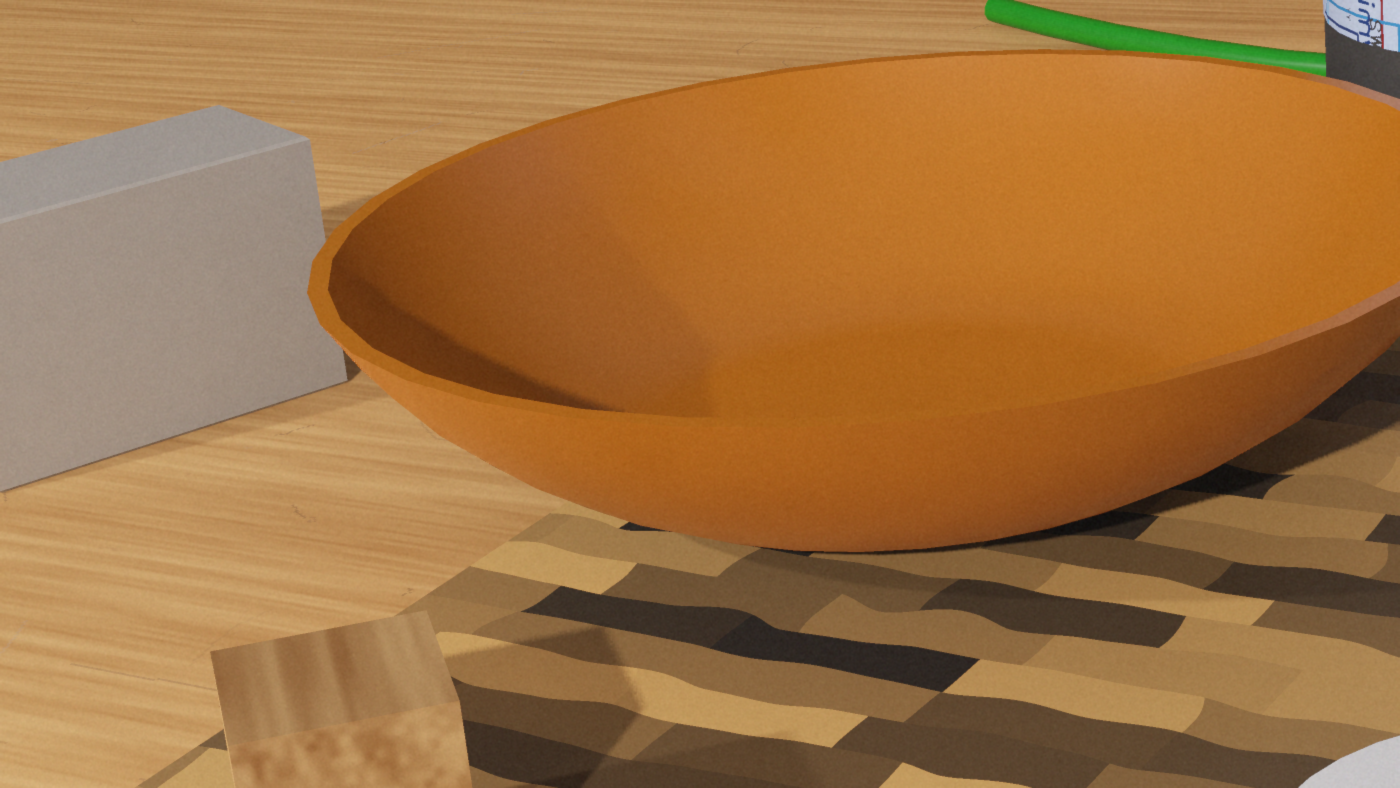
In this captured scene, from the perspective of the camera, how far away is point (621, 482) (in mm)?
392

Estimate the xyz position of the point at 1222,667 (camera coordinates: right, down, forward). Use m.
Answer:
(0.065, 0.034, 0.380)

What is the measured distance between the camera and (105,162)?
0.49 meters

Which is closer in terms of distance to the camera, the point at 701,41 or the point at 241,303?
the point at 241,303

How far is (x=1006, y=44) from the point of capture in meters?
0.67

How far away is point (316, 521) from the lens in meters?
0.46

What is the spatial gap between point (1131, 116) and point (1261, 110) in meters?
0.03

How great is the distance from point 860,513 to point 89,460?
0.509 feet

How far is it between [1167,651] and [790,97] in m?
0.17

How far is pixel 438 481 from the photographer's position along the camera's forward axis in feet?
1.53

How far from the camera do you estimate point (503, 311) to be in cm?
48.3

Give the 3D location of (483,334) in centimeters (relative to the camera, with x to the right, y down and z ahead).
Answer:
(-3.4, -0.9, 47.5)

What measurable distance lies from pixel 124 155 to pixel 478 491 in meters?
0.09

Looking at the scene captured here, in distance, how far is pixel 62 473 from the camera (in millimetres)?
487

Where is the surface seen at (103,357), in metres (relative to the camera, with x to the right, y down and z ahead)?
(-0.095, -0.006, 0.485)

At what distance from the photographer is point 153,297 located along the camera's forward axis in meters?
0.49

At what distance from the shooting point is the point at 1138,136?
0.51 metres

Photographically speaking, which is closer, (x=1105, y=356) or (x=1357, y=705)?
(x=1357, y=705)

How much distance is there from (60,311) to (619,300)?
0.09m

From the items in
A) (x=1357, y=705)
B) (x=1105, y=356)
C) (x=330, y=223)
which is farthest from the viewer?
(x=330, y=223)

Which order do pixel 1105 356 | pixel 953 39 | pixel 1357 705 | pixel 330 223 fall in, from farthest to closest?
pixel 953 39 > pixel 330 223 > pixel 1105 356 > pixel 1357 705

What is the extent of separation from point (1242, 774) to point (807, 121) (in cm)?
19.7
